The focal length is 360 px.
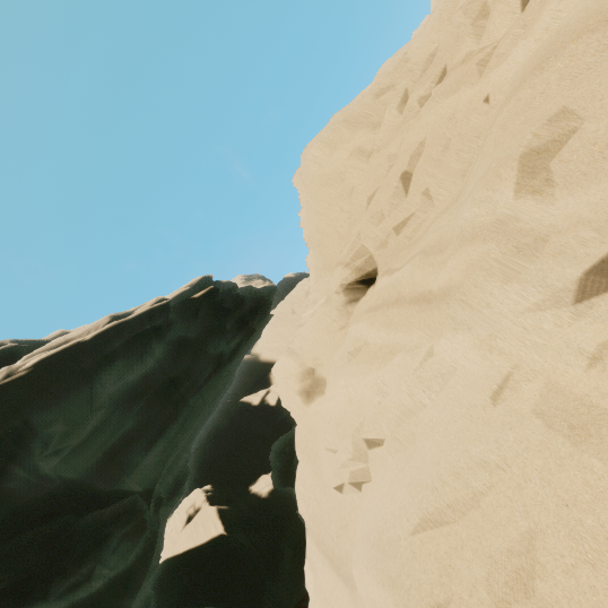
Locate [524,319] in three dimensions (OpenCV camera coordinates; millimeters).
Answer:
(1427, 93, 2366)

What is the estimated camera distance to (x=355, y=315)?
518 cm

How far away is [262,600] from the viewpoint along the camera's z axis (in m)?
31.5

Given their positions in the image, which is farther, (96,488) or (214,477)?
(214,477)

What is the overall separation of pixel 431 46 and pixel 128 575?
19.8m

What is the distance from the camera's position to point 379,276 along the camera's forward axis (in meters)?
4.89

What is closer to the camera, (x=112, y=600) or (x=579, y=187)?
(x=579, y=187)

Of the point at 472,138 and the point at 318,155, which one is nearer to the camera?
the point at 472,138

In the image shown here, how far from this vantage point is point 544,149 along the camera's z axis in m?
2.25

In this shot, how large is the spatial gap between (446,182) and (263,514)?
1719 inches

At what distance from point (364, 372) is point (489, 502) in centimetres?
169

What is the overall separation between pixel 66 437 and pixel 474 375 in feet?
54.1

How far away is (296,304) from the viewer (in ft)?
246

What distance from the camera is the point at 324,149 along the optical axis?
680cm

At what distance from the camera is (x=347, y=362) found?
4.42m

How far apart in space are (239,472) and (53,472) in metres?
38.5

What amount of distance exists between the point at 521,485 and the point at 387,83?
20.3 ft

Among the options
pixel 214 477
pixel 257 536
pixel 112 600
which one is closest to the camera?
pixel 112 600

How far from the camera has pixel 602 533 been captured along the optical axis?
1.79 meters

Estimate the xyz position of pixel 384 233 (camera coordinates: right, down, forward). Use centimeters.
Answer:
(108, -95, 482)

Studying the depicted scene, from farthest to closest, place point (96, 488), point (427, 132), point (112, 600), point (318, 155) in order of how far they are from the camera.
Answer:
point (96, 488), point (112, 600), point (318, 155), point (427, 132)

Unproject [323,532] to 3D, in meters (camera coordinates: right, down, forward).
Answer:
(0.26, 3.07, 4.97)

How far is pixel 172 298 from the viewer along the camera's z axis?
16.2 metres
